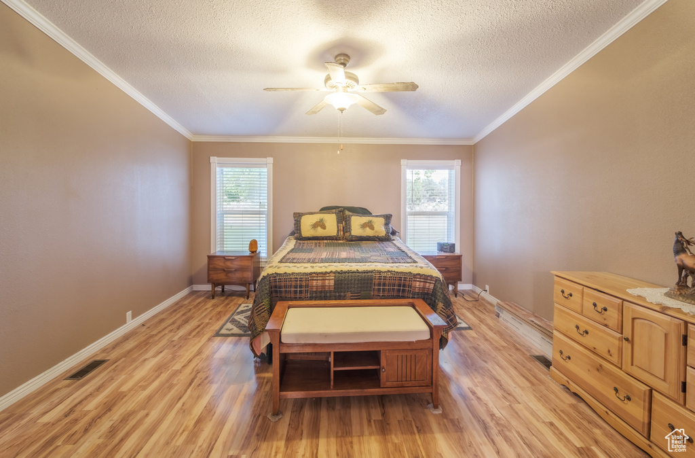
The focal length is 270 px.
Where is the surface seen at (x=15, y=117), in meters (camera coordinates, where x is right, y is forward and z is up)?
(-1.99, 1.64, 0.67)

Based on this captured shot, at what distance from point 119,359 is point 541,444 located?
2840 mm

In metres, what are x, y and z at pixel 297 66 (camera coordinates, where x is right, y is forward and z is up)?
(-0.40, 2.21, 1.31)

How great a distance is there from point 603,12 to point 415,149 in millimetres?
2627

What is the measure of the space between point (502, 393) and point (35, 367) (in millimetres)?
2990

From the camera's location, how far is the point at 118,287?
8.27 feet

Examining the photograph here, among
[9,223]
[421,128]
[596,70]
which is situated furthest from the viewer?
[421,128]

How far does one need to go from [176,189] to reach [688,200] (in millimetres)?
4566

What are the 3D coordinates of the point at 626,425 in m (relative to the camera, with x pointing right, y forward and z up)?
(1.40, 1.37, -0.98)

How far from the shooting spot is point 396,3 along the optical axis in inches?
62.4

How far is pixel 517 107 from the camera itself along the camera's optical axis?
293cm

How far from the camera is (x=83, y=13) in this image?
5.57 feet

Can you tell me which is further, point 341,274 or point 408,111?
point 408,111

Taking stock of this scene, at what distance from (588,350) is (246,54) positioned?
300 cm

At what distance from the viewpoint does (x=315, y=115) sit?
328 cm

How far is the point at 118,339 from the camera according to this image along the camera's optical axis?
8.09ft

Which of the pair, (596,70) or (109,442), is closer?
(109,442)

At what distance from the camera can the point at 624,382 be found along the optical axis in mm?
1390

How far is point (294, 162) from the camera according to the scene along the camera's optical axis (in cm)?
416

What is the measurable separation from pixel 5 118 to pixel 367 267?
238 cm

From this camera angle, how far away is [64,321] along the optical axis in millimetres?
1978

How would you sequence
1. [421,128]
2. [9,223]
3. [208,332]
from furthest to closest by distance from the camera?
[421,128] > [208,332] > [9,223]

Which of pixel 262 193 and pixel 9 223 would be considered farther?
pixel 262 193
